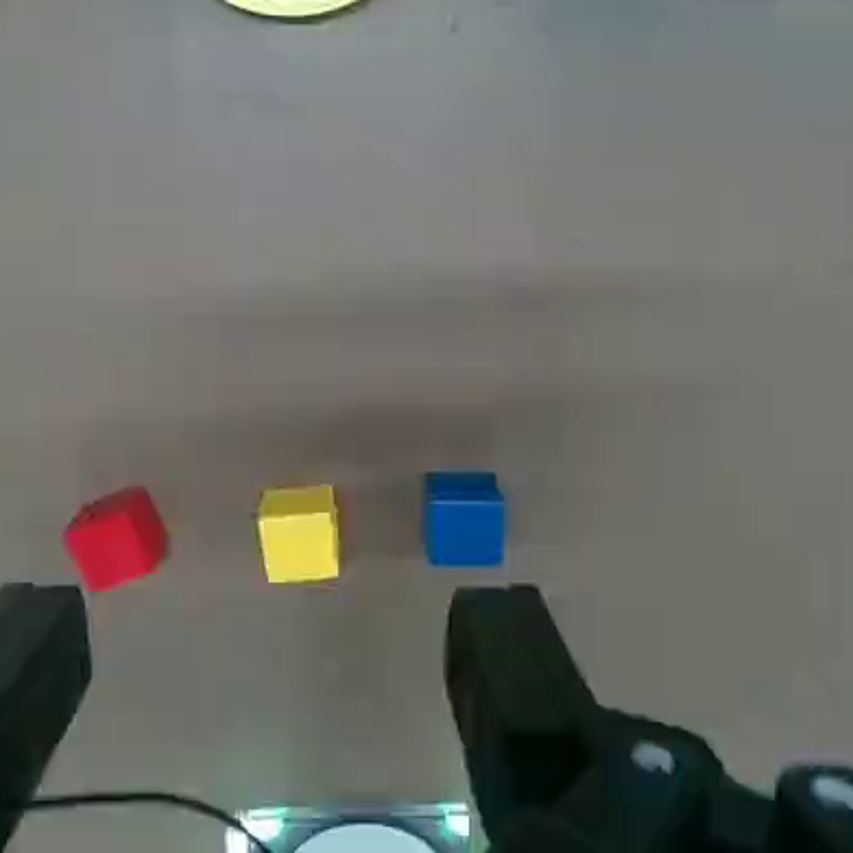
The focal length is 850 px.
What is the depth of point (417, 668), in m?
0.643
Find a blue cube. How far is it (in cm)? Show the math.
Pixel: (463, 502)
Edge pixels: (465, 472), (465, 566)
Size in the image = 566 − 472 = 94 px
Actual size ≈ 6.3 cm
Distance from the camera = focal length × actual size / size in the image = 850 × 6.3 / 94 = 57.0 cm
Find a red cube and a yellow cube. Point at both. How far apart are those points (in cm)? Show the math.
Red cube: at (114, 537), depth ≈ 56.6 cm
Yellow cube: at (299, 520), depth ≈ 55.9 cm
Offset in the image plane ≈ 12.5 cm
Depth offset = 56.6 − 55.9 = 0.7 cm
Total distance = √(offset in the image plane² + depth offset²) = √(12.5² + 0.7²) = 12.5 cm
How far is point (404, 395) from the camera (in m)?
0.590
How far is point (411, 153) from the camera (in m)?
0.551
